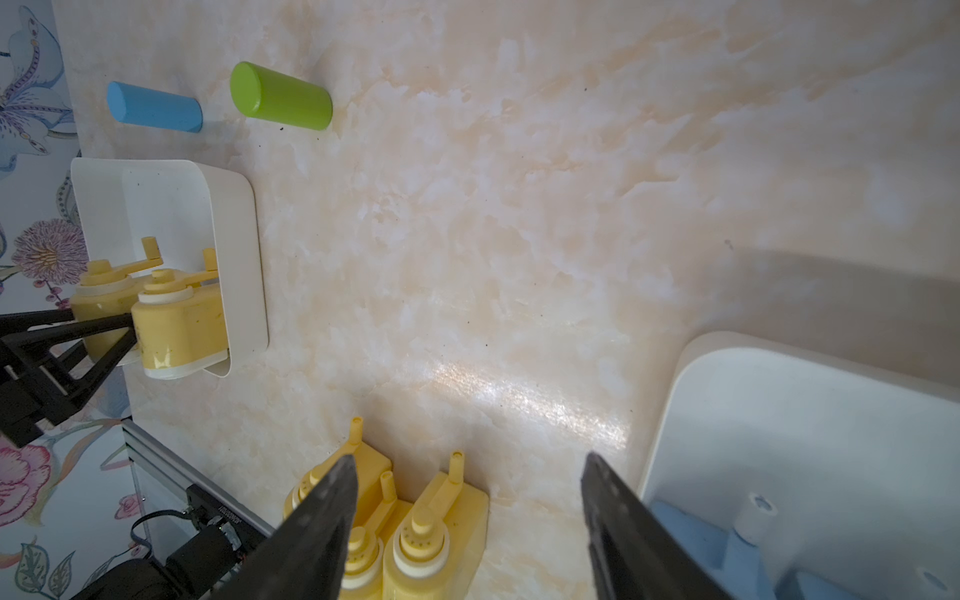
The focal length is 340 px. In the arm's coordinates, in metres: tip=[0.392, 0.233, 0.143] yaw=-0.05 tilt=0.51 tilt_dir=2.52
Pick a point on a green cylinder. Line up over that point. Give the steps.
Green cylinder: at (271, 96)
Spot straight below the gripper: (560, 336)
Error right in the picture ≈ -0.177 m
Error up in the picture ≈ 0.137 m
Picture right, in the arm's axes = (cos(yaw), sin(yaw)) = (cos(-0.05), sin(-0.05)) = (0.999, -0.050)
Picture up, in the arm's axes = (-sin(yaw), cos(yaw)) = (0.050, 0.999)
Move = error right × picture right + error up × picture up = -0.177 × (0.999, -0.050) + 0.137 × (0.050, 0.999) = (-0.170, 0.146) m
New position = tip + move = (0.392, 0.233) + (-0.170, 0.146) = (0.222, 0.379) m
Distance to move = √((-0.170)² + 0.146²) = 0.224 m
Lined up to begin with (within 0.02 m)? 0.224 ≥ 0.02, so no
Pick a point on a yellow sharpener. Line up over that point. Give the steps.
Yellow sharpener: at (178, 311)
Spot straight below the gripper: (560, 336)
Error right in the picture ≈ -0.294 m
Error up in the picture ≈ -0.005 m (measured parallel to the ground, though from here the point appears above the landing spot)
Picture right, in the arm's axes = (cos(yaw), sin(yaw)) = (cos(-0.05), sin(-0.05)) = (0.999, -0.050)
Picture up, in the arm's axes = (-sin(yaw), cos(yaw)) = (0.050, 0.999)
Move = error right × picture right + error up × picture up = -0.294 × (0.999, -0.050) + (-0.005) × (0.050, 0.999) = (-0.294, 0.010) m
New position = tip + move = (0.392, 0.233) + (-0.294, 0.010) = (0.098, 0.243) m
Distance to move = √((-0.294)² + 0.010²) = 0.294 m
Lined up to begin with (within 0.02 m)? 0.294 ≥ 0.02, so no
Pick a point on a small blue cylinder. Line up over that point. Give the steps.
Small blue cylinder: at (145, 107)
Spot straight below the gripper: (560, 336)
Error right in the picture ≈ -0.346 m
Error up in the picture ≈ 0.151 m
Picture right, in the arm's axes = (cos(yaw), sin(yaw)) = (cos(-0.05), sin(-0.05)) = (0.999, -0.050)
Picture up, in the arm's axes = (-sin(yaw), cos(yaw)) = (0.050, 0.999)
Move = error right × picture right + error up × picture up = -0.346 × (0.999, -0.050) + 0.151 × (0.050, 0.999) = (-0.338, 0.168) m
New position = tip + move = (0.392, 0.233) + (-0.338, 0.168) = (0.054, 0.401) m
Distance to move = √((-0.338)² + 0.168²) = 0.377 m
Lined up to begin with (within 0.02 m)? 0.377 ≥ 0.02, so no
